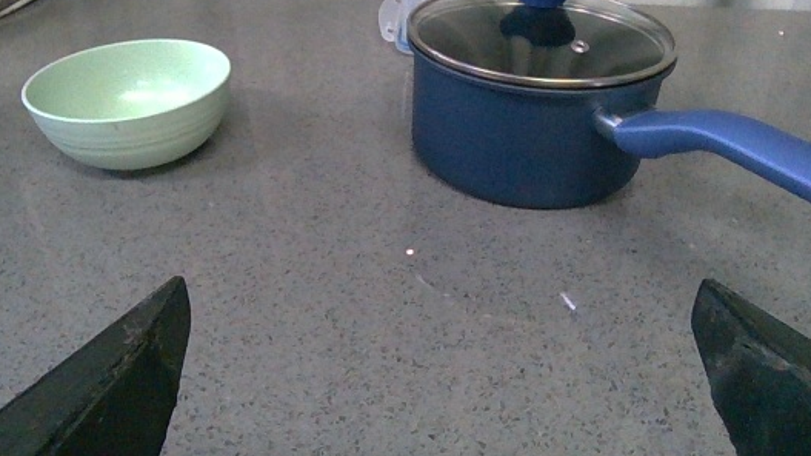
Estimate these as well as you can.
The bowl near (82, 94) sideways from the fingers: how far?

Left by 22.3 centimeters

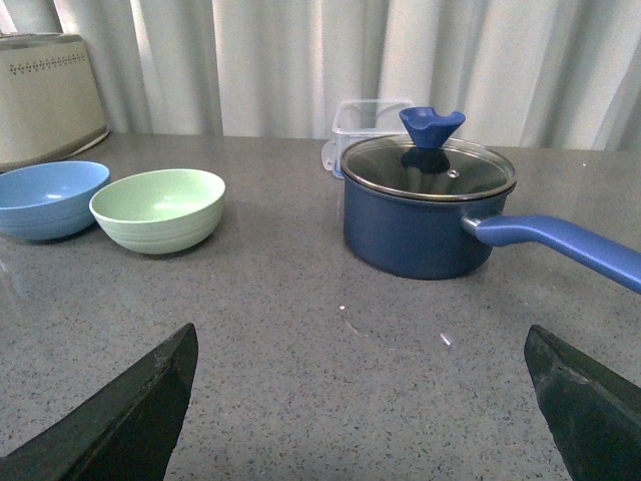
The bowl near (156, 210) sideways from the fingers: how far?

Left by 20.0 centimeters

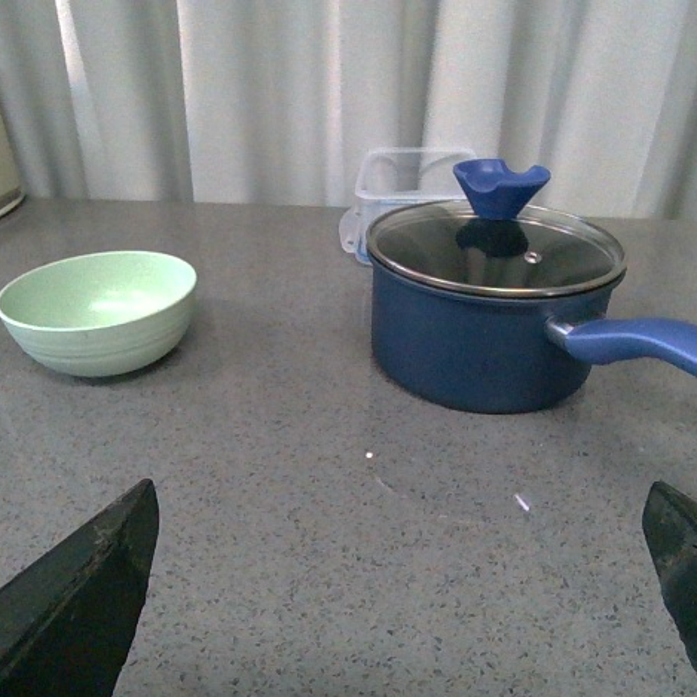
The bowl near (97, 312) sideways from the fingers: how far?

Left by 20.0 centimeters

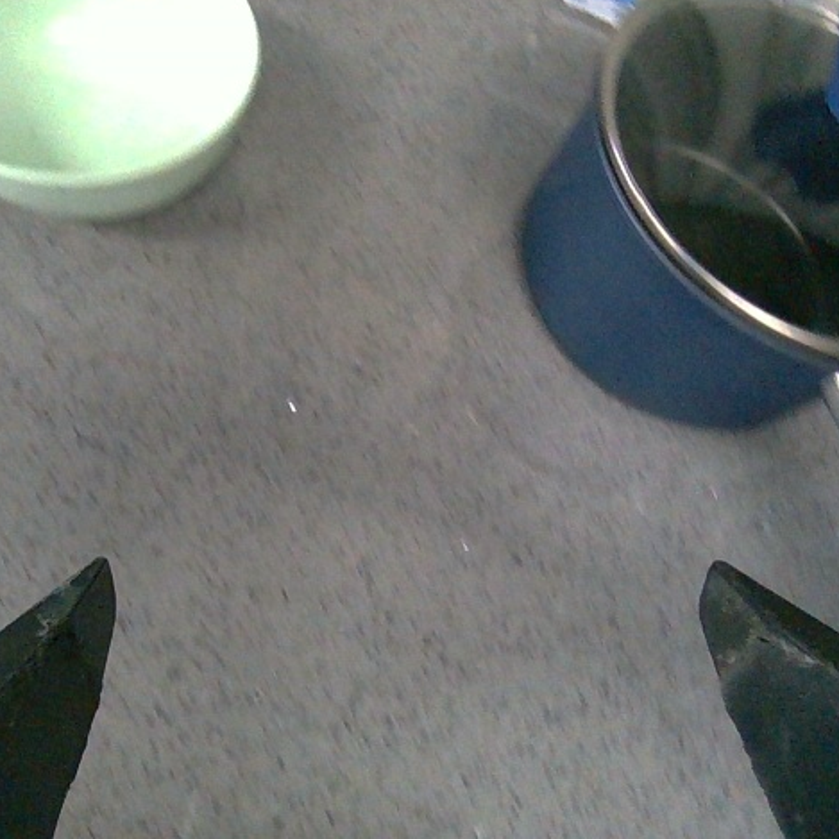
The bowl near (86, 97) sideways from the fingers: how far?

Left by 12.0 centimeters

